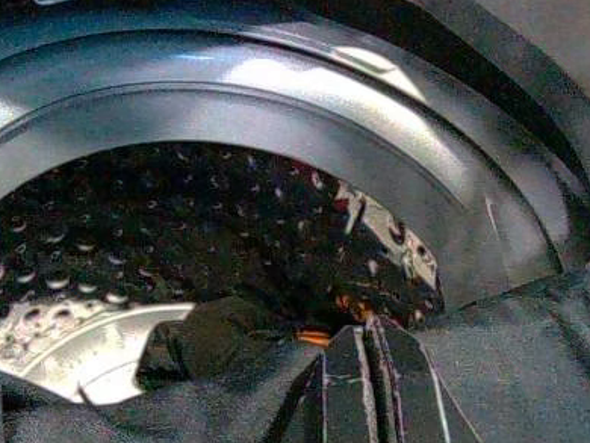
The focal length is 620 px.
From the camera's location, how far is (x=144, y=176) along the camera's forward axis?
53.4cm

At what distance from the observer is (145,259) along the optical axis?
622mm

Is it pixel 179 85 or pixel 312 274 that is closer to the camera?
pixel 179 85

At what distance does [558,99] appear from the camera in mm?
374

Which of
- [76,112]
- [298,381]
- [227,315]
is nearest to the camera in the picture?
[298,381]

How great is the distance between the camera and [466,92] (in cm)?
44.6

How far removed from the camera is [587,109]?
35.1 cm

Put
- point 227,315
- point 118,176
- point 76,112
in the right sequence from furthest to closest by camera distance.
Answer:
point 227,315 → point 118,176 → point 76,112

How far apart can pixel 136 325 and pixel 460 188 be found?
1.236ft

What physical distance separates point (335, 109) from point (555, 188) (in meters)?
0.165

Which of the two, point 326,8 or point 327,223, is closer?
point 326,8

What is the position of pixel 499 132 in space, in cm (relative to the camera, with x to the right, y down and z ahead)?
(14.5, -6.3, 44.0)

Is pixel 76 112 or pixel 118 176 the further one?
pixel 118 176

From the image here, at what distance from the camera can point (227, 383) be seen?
0.371ft

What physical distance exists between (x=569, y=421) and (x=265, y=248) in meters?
0.523

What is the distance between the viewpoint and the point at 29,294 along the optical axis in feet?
1.838

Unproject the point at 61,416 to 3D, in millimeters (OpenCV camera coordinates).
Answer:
(-42, 35, 107)

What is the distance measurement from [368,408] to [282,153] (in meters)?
0.419

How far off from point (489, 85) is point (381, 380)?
0.387 metres

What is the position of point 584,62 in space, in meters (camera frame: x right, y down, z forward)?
(0.159, -0.087, 0.344)

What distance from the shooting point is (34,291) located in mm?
561

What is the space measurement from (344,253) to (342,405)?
1.631 ft

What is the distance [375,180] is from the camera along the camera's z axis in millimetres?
490
